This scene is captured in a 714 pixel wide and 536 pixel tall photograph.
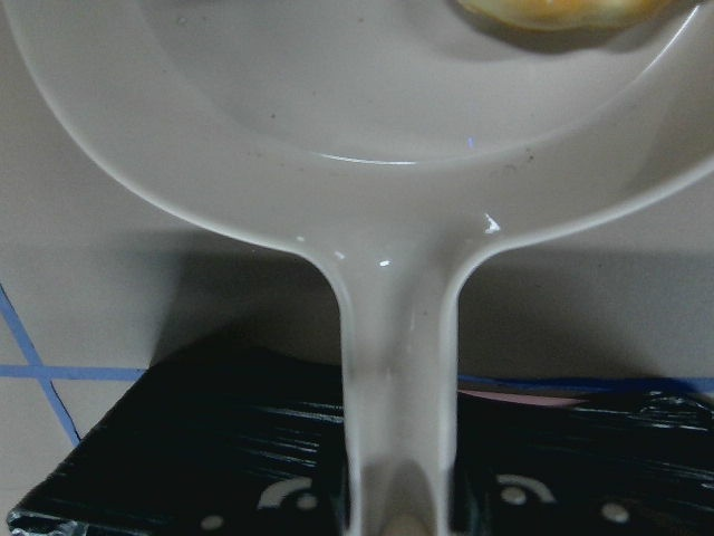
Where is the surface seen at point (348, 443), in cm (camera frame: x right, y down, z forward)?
(-0.3, 4.8, 14.4)

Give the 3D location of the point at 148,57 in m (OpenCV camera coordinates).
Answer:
(-0.071, -0.072, 0.175)

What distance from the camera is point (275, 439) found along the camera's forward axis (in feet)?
0.762

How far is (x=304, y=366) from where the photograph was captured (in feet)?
0.904

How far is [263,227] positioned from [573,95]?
11.5cm

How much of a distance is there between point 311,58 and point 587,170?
10.2cm

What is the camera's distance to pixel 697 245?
212mm

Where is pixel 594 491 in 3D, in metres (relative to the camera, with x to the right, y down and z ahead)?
(0.098, 0.092, 0.213)

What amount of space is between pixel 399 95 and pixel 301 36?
4.0cm

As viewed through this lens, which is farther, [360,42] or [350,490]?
[360,42]

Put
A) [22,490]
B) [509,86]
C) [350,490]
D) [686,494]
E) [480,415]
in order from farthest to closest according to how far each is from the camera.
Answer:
[22,490] → [480,415] → [686,494] → [509,86] → [350,490]

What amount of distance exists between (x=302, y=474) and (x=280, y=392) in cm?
5.2

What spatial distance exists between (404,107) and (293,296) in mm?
112

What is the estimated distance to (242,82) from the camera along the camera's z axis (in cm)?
18.5

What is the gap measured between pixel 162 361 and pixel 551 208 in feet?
0.742

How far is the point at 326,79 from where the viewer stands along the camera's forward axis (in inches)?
7.30

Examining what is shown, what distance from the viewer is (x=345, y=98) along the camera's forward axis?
186 mm

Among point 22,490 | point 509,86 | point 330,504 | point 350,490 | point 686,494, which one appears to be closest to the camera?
point 330,504

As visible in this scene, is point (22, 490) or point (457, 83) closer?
point (457, 83)

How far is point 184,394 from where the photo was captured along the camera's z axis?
0.263 m

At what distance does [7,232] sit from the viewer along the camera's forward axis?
0.868 feet

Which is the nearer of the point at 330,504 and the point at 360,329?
the point at 330,504

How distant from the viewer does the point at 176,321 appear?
0.277 meters
